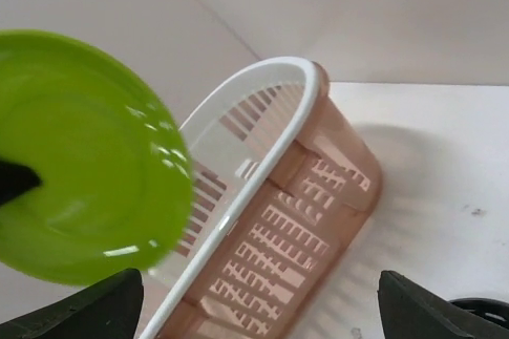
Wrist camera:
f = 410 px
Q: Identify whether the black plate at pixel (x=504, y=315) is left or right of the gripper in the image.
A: right
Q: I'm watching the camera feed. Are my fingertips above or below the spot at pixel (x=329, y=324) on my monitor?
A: above
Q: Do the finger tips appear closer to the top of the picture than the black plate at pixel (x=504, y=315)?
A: yes
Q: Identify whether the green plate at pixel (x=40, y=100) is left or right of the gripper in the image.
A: left
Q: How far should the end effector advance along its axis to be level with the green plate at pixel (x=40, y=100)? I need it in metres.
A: 0.110 metres
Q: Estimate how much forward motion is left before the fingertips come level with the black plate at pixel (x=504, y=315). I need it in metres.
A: 0.065 metres
